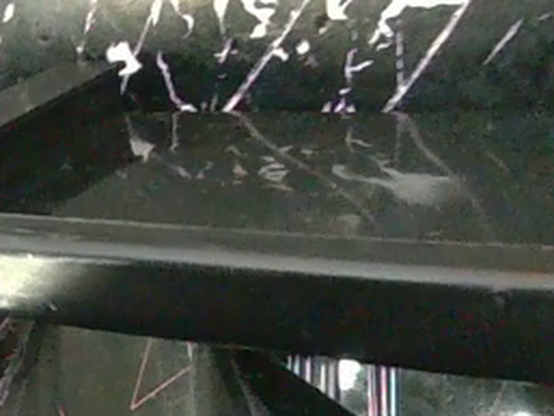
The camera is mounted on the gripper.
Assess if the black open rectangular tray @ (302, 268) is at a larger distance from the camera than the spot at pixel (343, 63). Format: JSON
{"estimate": false}
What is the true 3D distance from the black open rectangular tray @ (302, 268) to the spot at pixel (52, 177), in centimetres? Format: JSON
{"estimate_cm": 5.9}
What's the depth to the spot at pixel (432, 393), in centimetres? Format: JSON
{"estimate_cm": 14.1}
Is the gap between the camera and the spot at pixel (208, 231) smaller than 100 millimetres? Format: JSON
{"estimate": true}
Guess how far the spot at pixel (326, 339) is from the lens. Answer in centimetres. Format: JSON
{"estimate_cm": 7.7}
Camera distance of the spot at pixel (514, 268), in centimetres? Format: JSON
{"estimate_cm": 7.1}
